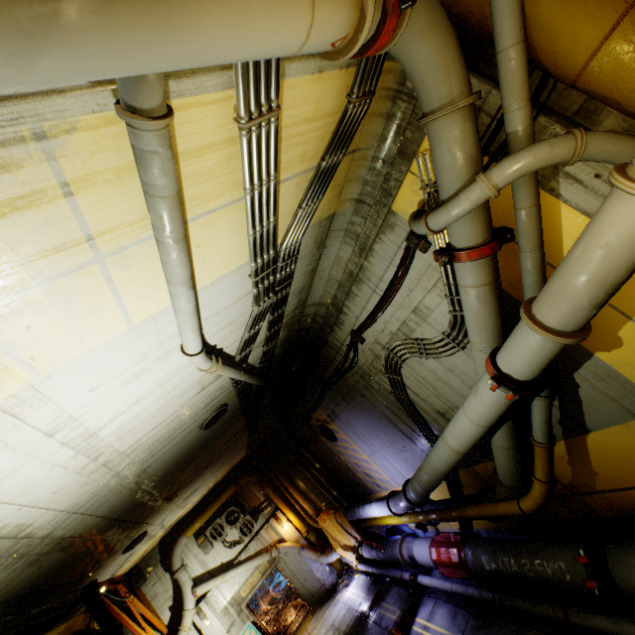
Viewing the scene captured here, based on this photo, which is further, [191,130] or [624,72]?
[624,72]

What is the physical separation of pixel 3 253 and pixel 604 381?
6.48 m

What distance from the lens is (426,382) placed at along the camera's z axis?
676 cm

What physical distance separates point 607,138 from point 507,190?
107 centimetres

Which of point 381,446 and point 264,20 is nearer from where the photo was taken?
point 264,20

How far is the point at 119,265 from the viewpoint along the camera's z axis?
2766 mm

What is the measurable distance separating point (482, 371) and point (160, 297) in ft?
14.6

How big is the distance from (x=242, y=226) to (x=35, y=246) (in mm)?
1955

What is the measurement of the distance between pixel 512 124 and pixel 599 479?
5.69 m

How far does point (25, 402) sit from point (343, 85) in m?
4.49

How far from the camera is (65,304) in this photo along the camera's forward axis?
8.60 feet

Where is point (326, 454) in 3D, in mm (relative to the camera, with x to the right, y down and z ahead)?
(398, 5802, 13406)

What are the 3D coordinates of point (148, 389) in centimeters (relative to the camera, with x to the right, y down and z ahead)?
(-244, 104, 457)

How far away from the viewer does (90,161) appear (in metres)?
2.05

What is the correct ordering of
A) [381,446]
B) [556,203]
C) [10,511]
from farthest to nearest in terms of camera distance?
[381,446], [10,511], [556,203]

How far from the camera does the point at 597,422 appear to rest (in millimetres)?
4703

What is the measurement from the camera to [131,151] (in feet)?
7.23

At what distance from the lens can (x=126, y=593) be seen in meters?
12.1

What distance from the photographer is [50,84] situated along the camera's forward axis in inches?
52.6

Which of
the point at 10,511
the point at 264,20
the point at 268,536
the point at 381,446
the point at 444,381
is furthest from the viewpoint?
the point at 268,536

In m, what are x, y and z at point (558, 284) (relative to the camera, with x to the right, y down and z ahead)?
(2.27, -0.31, 3.00)

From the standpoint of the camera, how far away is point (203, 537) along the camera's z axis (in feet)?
48.3

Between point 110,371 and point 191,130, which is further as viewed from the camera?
point 110,371
